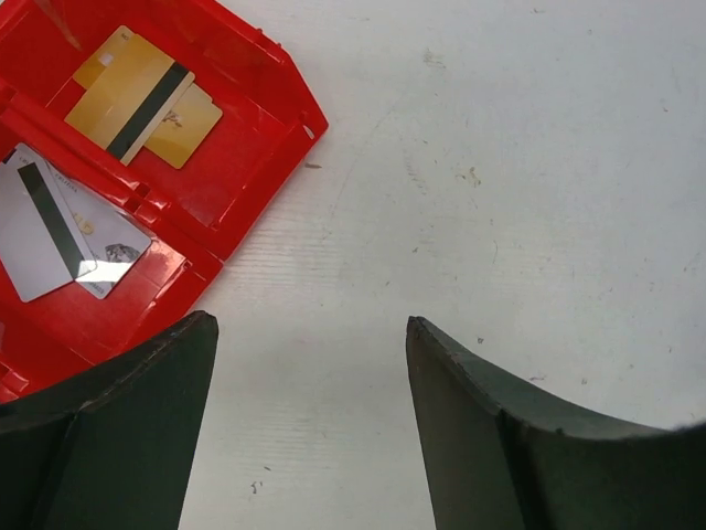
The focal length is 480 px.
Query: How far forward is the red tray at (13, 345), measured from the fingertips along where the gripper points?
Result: 6.1 centimetres forward.
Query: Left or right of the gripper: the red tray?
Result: left
